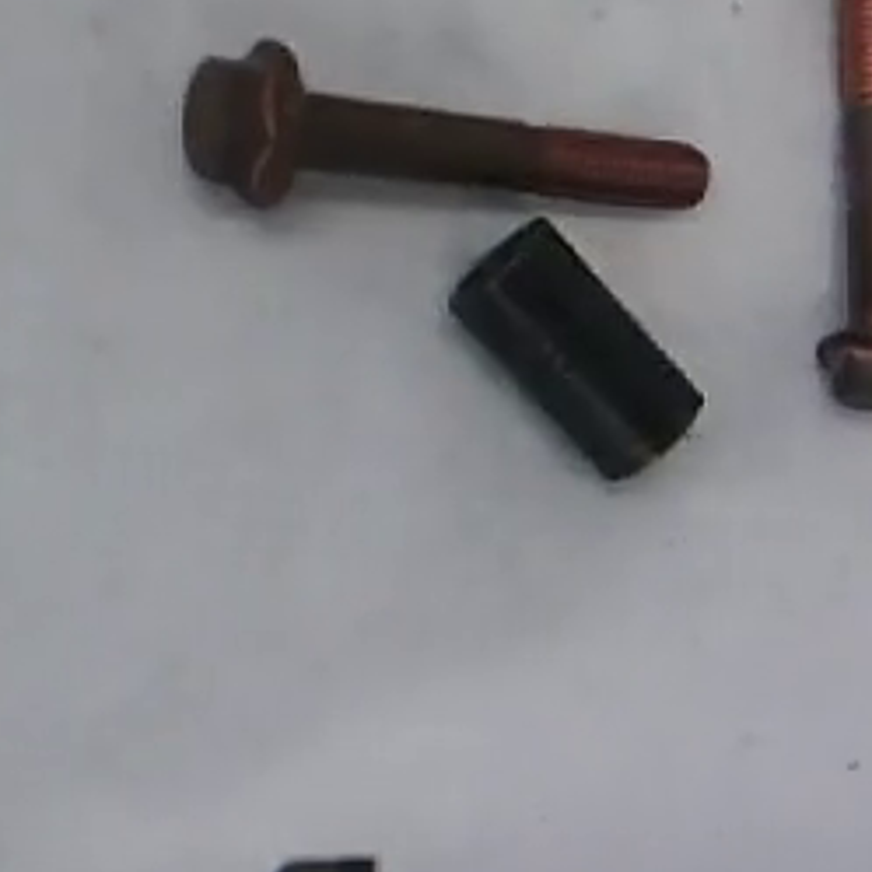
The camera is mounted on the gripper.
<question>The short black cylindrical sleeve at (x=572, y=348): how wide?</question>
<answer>about 1.8 centimeters</answer>
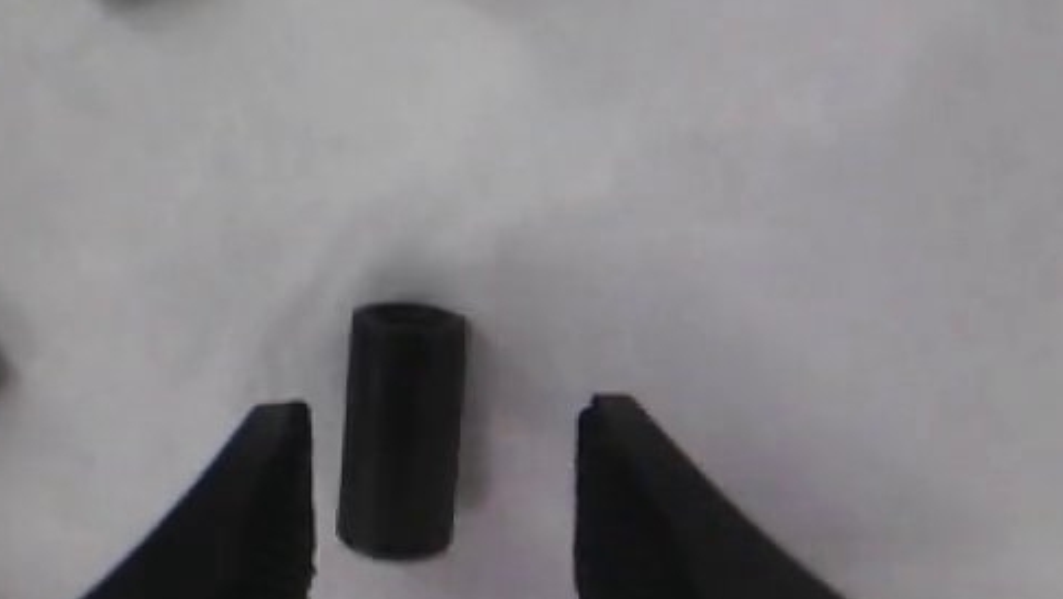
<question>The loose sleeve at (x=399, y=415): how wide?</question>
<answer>about 1.8 centimeters</answer>
